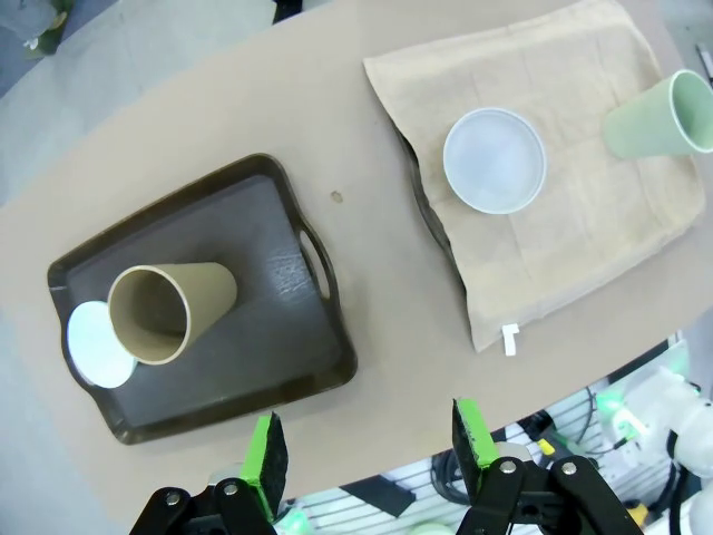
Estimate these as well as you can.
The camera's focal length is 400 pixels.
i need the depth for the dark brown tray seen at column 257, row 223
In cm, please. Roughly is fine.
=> 47 cm
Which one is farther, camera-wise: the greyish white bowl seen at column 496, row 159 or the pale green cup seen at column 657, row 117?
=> The greyish white bowl
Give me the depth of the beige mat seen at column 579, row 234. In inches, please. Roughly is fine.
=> 18 in
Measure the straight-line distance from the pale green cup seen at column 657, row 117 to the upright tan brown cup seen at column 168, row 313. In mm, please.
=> 556 mm
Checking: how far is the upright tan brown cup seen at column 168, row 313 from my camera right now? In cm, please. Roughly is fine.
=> 42 cm
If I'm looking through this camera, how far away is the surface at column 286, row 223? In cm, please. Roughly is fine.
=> 47 cm
